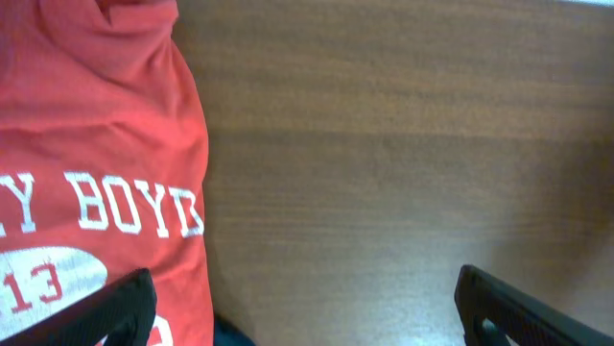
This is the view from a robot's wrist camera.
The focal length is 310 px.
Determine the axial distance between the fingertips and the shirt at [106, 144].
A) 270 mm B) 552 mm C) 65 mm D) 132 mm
D) 132 mm

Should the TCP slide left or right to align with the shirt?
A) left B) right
A) left

